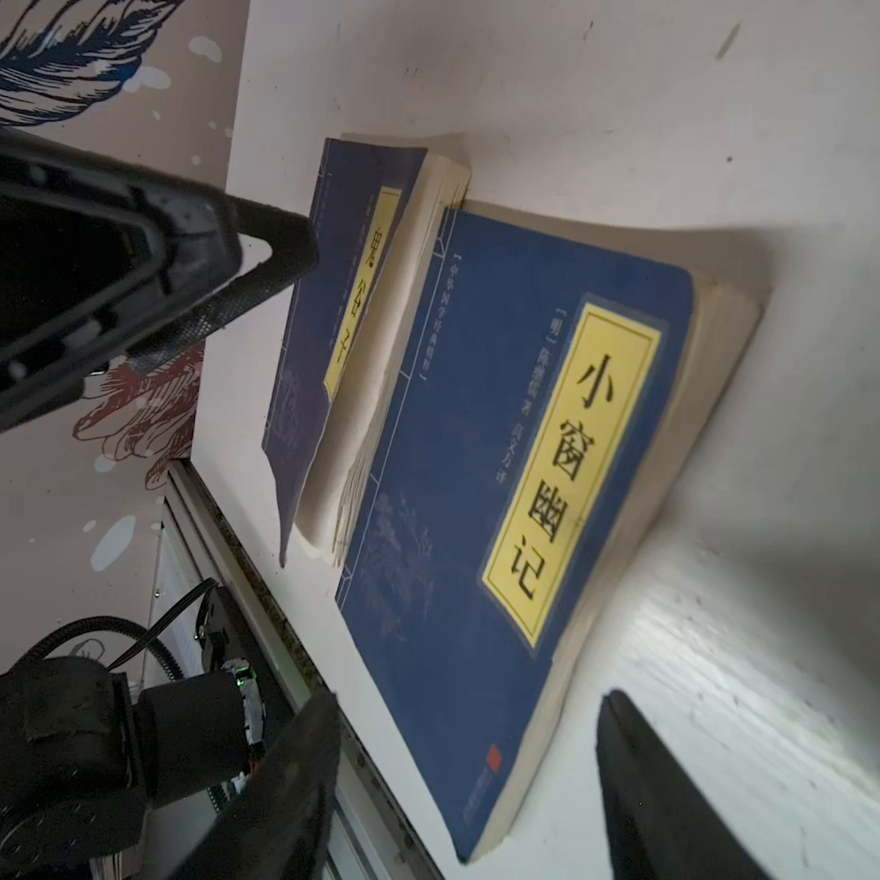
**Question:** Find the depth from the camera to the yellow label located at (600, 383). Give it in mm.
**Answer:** ~135 mm

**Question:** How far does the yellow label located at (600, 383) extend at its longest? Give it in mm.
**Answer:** ~92 mm

